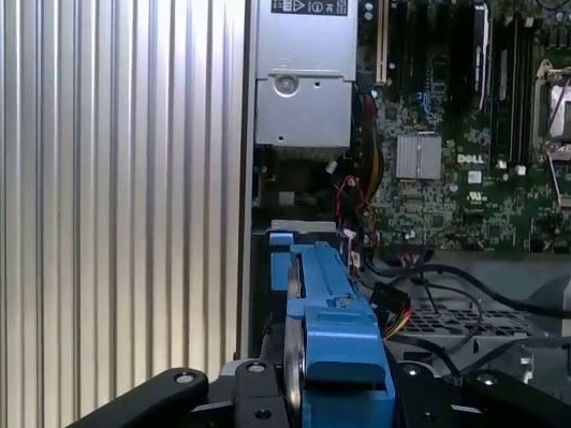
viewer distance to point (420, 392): 4.0 inches
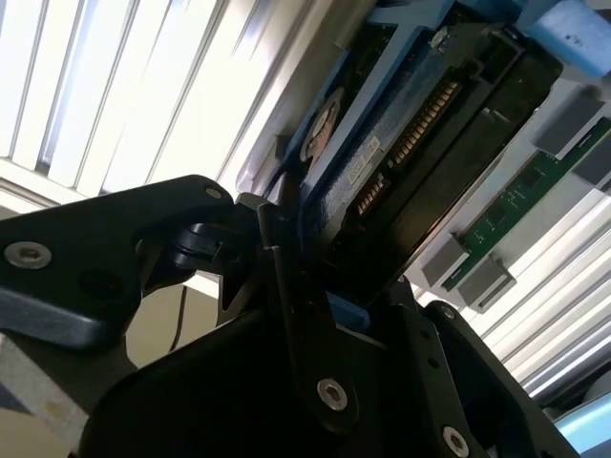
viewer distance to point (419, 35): 4.6 inches
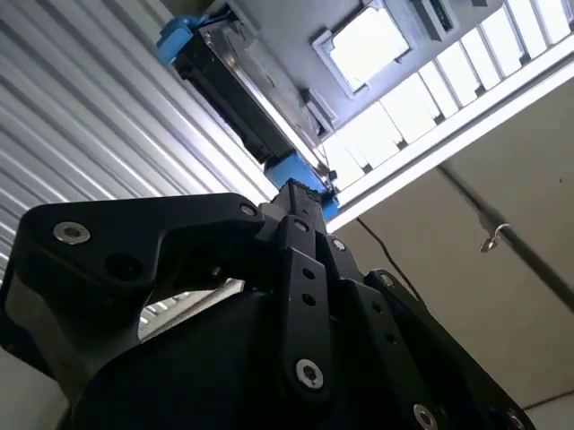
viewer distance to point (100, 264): 2.8 inches
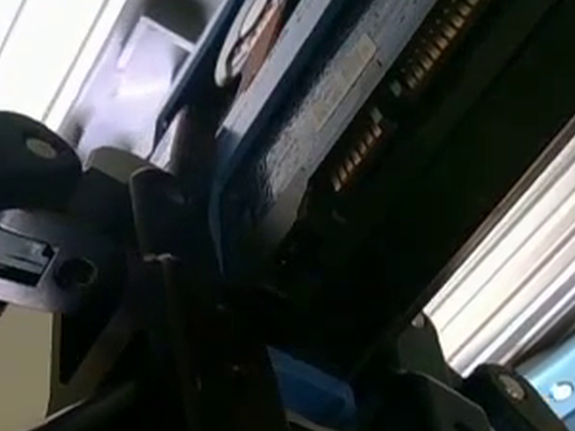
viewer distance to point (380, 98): 4.3 inches
